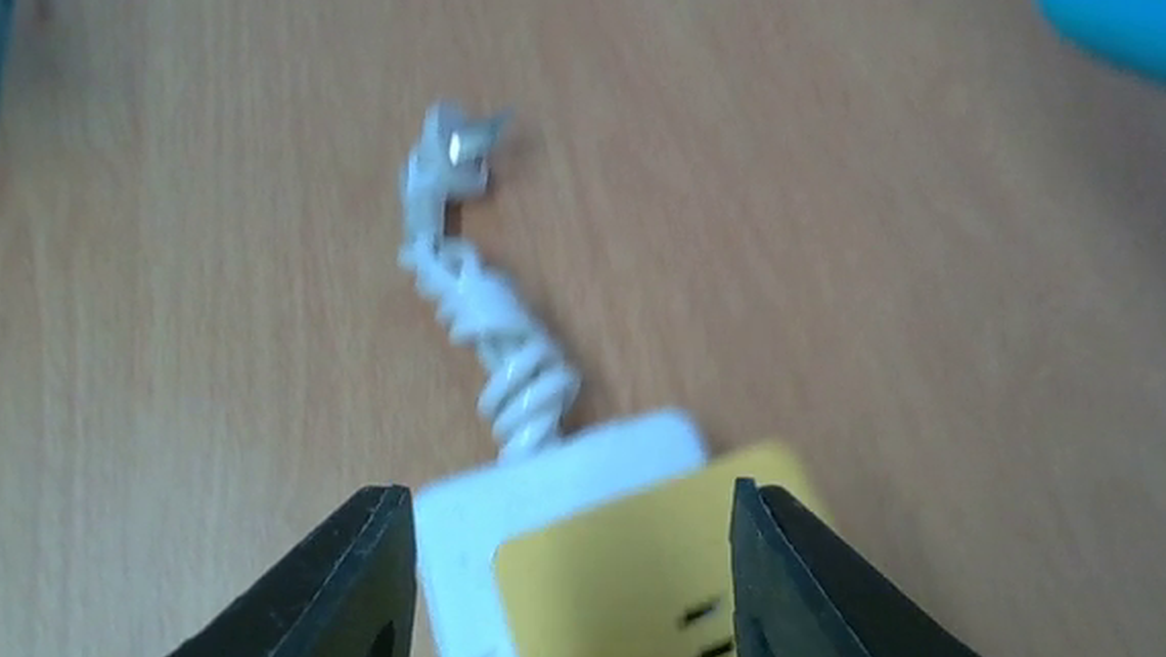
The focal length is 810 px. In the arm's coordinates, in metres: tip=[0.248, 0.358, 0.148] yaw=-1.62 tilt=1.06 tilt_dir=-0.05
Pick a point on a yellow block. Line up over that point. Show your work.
Yellow block: pixel (616, 596)
Spot straight below the gripper: (568, 608)
Offset right in the image: about 0.008 m
Offset up in the image: about 0.002 m
Image right, in the arm's axes = (cos(yaw), sin(yaw)) = (cos(-1.62), sin(-1.62)) = (-0.049, -0.999)
Image up, in the arm's axes = (-sin(yaw), cos(yaw)) = (0.999, -0.049)
Move = offset right * image right + offset up * image up = 0.008 * (-0.049, -0.999) + 0.002 * (0.999, -0.049) = (0.002, -0.008) m
Goal = tip + move = (0.248, 0.358) + (0.002, -0.008) = (0.250, 0.350) m
Distance to move = sqrt(0.002^2 + (-0.008)^2) = 0.008 m
Lined up before moving (within 0.02 m)? 0.008 < 0.02, so yes
